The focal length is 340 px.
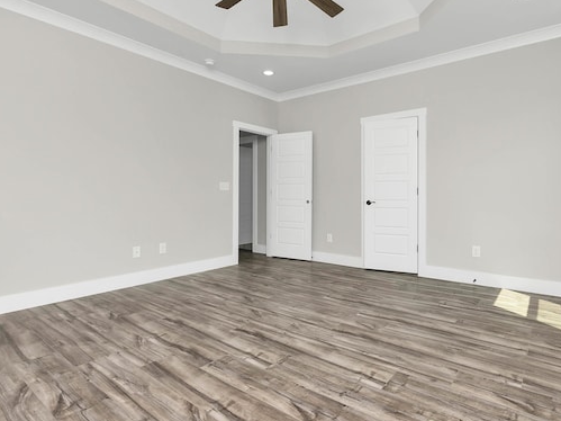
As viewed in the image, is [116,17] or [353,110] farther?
[353,110]

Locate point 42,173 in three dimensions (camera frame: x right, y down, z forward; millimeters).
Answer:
(-2247, -349, 3324)

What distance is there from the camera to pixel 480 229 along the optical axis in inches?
153

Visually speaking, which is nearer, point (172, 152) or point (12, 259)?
point (12, 259)

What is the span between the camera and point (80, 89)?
11.6 ft

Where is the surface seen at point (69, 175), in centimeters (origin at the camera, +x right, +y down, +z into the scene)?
(-210, -36, 350)

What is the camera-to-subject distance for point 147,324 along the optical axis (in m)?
2.84

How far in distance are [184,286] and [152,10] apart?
9.68 ft

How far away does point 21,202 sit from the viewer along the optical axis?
10.5 feet

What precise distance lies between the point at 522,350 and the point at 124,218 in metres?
3.87

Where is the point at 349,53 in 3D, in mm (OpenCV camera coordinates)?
(844, -1922, 4096)

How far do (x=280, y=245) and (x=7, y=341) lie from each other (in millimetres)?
3705

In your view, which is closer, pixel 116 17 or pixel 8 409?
pixel 8 409

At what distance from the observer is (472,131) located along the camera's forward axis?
154 inches

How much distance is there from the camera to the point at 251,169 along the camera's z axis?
6.99m

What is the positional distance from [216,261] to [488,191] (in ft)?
11.7

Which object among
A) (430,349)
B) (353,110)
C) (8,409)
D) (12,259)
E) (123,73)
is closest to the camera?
(8,409)

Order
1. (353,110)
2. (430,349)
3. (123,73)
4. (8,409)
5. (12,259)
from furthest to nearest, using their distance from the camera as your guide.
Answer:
(353,110) → (123,73) → (12,259) → (430,349) → (8,409)

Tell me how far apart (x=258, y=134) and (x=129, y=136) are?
2.37 metres

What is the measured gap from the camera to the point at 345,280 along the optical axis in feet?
13.7

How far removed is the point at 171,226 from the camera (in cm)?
438

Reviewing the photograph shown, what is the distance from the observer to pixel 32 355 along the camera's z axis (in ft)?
7.65

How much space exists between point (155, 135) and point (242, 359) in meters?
2.98
